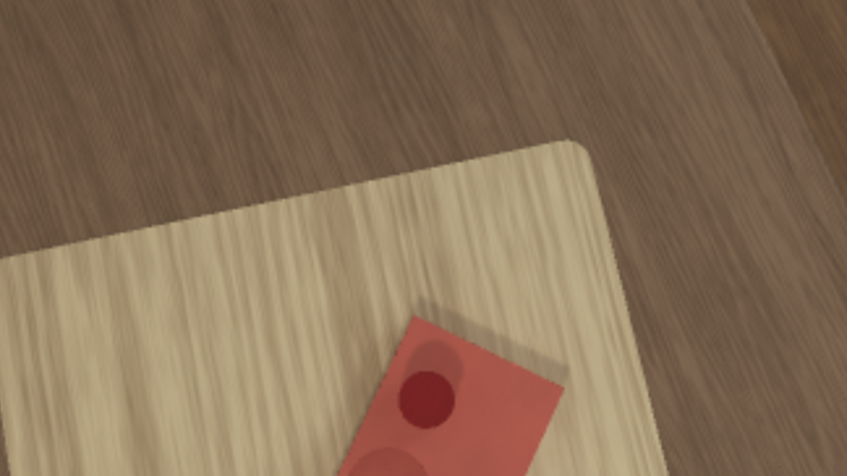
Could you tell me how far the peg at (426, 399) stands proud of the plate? 19 mm
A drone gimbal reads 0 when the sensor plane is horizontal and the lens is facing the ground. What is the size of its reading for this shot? 8 deg
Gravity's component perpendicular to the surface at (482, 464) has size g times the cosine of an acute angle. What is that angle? 0 deg
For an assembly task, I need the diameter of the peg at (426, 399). 29 mm
